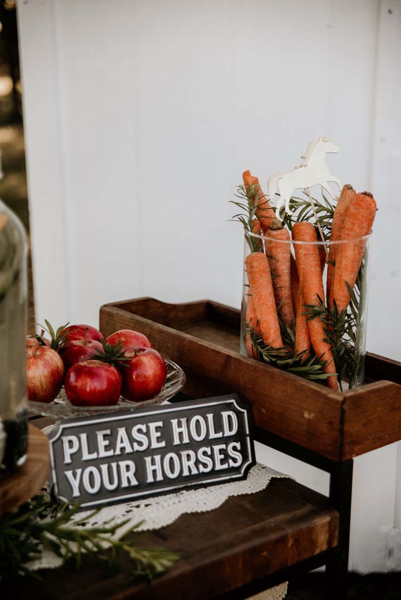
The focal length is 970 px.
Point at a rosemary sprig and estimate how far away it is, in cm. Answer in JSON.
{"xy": [344, 330], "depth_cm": 118.4}
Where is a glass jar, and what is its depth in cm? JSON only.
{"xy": [310, 315], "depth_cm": 118.8}
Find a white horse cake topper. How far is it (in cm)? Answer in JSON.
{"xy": [305, 174], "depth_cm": 122.2}
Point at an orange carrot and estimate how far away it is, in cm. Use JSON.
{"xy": [313, 293], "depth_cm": 119.3}
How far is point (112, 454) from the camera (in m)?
1.089
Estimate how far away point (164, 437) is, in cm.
111.5
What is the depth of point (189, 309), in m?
1.529
